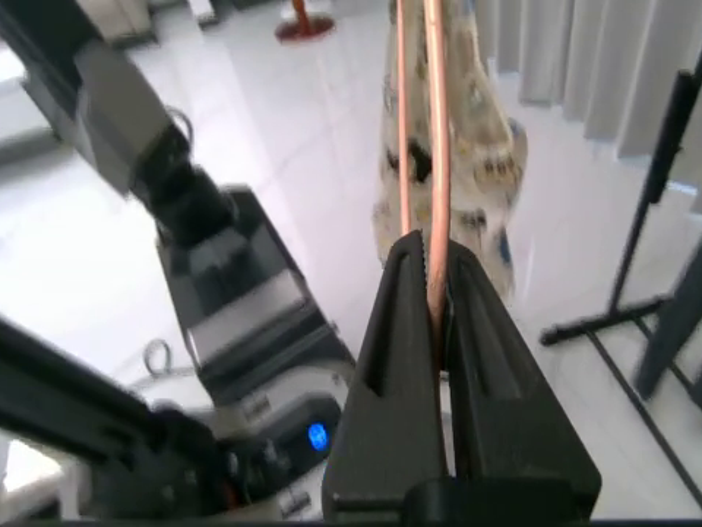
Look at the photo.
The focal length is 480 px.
What distance separates the spot at (x=348, y=91) from the camera? Answer in a sentence. -> The camera sees the spot at (x=348, y=91) at a depth of 2.45 m.
Judging from the image, how far is the spot at (x=239, y=107) from the spot at (x=274, y=479)? Answer in a sentence. -> The distance from the spot at (x=239, y=107) to the spot at (x=274, y=479) is 2.46 m.
How far back from the lens is the spot at (x=274, y=479)? Answer in a sentence. -> In this image, the depth of the spot at (x=274, y=479) is roughly 0.43 m.
Find the depth of the spot at (x=16, y=94). Answer in a sentence. -> The distance from the camera to the spot at (x=16, y=94) comes out to 2.35 m.
Estimate the camera's range to the spot at (x=493, y=31). Answer in a sentence. -> The spot at (x=493, y=31) has a depth from the camera of 2.18 m.
Say the depth of the spot at (x=642, y=470). Answer in a sentence. -> From the viewpoint of this photo, the spot at (x=642, y=470) is 1.02 m away.
How much further from the lens than the spot at (x=220, y=356) is the spot at (x=239, y=107)? Answer in a sentence. -> The range offset of the spot at (x=239, y=107) beyond the spot at (x=220, y=356) is 2.08 m.
